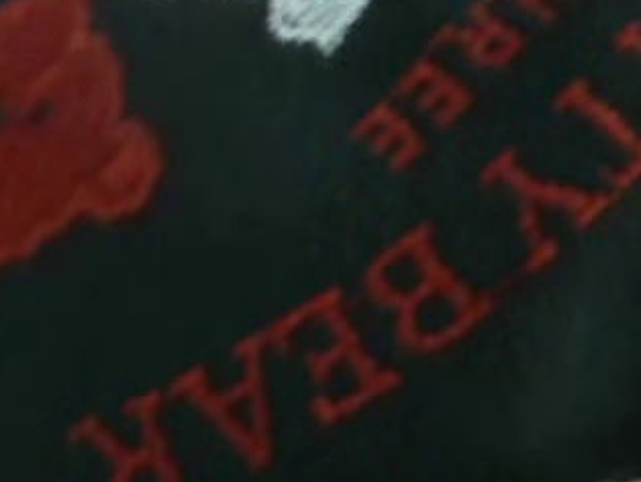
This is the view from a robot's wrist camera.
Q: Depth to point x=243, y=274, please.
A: 12.2 centimetres
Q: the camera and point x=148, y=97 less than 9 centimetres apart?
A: No
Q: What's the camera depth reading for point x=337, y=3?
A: 13.3 centimetres
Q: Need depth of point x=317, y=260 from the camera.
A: 12.0 centimetres
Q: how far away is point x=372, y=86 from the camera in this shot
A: 12.7 centimetres
